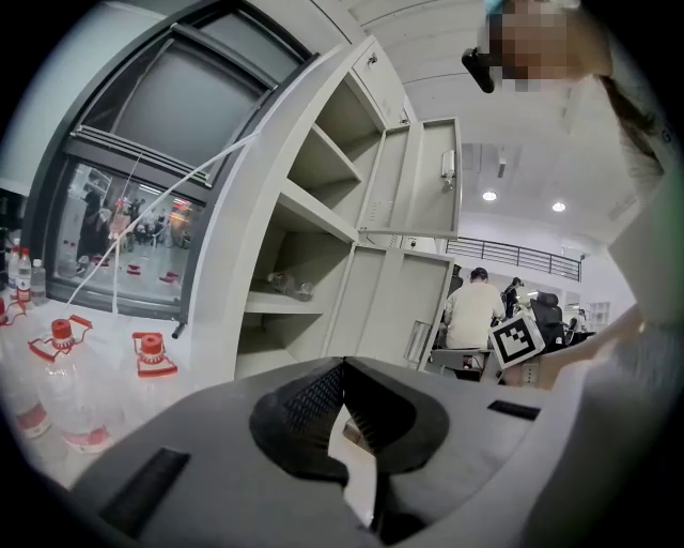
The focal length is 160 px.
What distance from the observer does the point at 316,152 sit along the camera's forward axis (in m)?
0.409

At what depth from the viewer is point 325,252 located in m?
0.526

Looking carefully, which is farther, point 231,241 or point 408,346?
point 408,346

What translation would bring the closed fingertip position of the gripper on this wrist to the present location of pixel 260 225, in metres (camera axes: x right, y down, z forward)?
(-0.139, -0.130, 0.126)

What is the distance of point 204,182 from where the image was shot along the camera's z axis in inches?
23.13

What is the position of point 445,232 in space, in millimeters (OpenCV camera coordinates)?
(218, -86, 304)

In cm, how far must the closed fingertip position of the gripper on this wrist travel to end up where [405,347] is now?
29.3

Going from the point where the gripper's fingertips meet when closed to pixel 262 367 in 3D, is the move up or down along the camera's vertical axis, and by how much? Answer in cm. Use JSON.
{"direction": "down", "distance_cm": 22.5}

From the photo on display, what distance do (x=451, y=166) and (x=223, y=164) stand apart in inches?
38.74

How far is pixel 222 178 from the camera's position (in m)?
0.640

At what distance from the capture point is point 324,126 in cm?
53.2

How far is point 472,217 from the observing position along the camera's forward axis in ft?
16.060

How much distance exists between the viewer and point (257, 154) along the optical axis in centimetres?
34.5

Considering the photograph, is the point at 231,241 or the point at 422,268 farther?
the point at 422,268

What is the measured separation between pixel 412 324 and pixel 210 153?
49.70 inches

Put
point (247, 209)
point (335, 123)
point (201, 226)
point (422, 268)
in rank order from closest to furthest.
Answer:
point (247, 209), point (422, 268), point (335, 123), point (201, 226)

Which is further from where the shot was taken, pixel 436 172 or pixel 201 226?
pixel 201 226

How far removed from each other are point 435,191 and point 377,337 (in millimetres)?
392

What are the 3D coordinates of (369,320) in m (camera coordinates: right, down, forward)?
(0.068, 0.120, 0.395)

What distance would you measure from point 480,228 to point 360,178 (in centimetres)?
664.1

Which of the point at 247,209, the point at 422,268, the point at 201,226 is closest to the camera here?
the point at 247,209

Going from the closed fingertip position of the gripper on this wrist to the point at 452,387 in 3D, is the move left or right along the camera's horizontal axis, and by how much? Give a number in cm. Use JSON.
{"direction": "right", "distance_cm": 3.6}

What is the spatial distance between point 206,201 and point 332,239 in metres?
0.696

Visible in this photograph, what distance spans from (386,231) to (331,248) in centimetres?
19.0

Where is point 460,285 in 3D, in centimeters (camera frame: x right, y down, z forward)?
(172.3, 17.4, 205.2)

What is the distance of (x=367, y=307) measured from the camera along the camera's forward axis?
40.8 cm

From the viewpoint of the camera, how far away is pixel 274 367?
42.8cm
